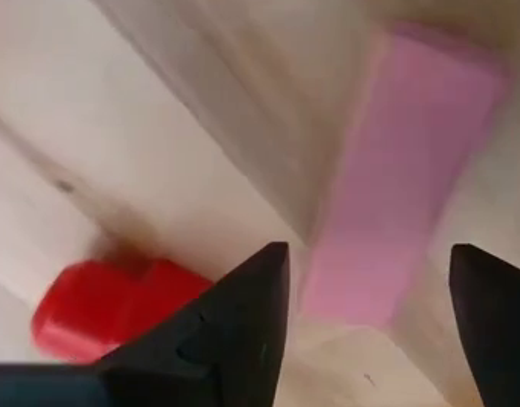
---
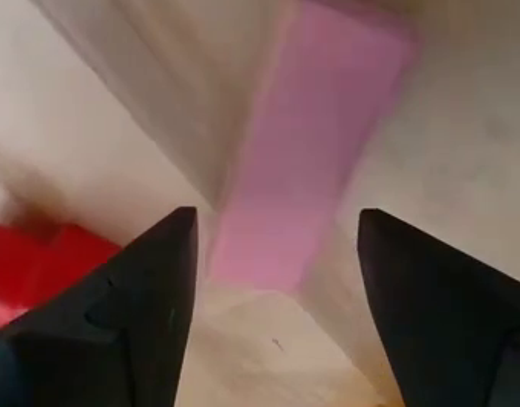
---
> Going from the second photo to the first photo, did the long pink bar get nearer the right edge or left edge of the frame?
right edge
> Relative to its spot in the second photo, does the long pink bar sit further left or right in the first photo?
right
